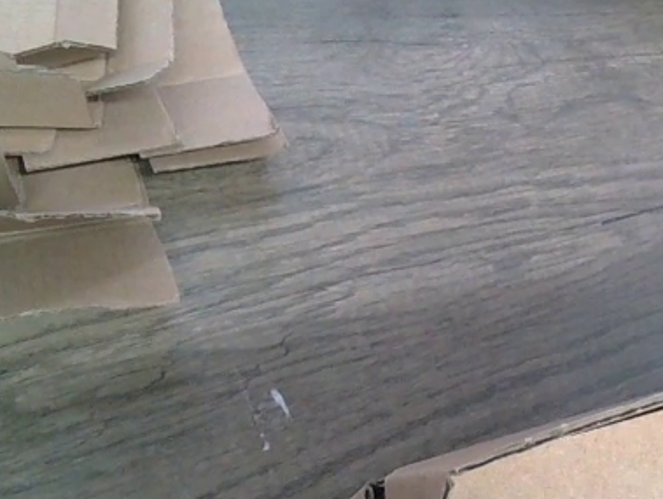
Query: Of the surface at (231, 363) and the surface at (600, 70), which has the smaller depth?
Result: surface at (231, 363)
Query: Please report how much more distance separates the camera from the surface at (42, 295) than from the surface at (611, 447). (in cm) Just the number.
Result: 10.8
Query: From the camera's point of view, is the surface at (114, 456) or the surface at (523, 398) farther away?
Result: surface at (523, 398)
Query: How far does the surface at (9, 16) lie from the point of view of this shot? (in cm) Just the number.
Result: 30.6
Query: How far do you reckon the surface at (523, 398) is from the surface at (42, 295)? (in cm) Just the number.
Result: 17.9
